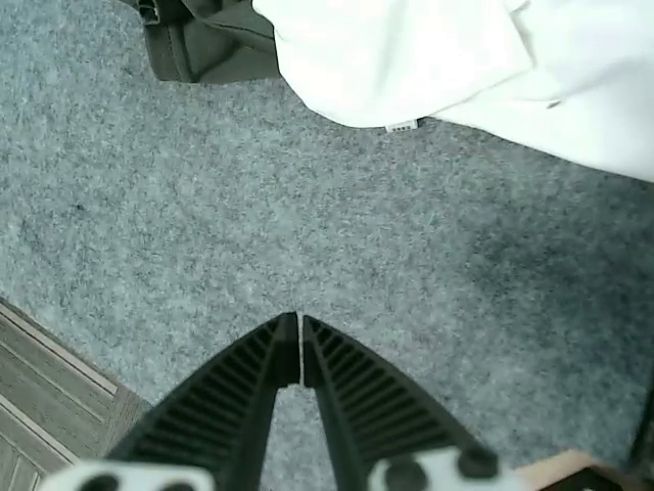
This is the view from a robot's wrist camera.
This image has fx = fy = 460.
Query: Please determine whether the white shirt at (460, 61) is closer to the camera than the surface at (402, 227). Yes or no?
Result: yes
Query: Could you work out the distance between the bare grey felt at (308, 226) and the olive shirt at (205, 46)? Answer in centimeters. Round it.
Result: approx. 9 cm
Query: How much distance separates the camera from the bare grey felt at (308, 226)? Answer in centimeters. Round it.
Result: approx. 21 cm
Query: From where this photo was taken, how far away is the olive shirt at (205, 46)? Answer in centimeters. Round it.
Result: approx. 21 cm
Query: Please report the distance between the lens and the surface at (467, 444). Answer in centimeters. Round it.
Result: approx. 8 cm
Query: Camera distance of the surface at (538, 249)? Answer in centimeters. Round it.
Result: approx. 18 cm
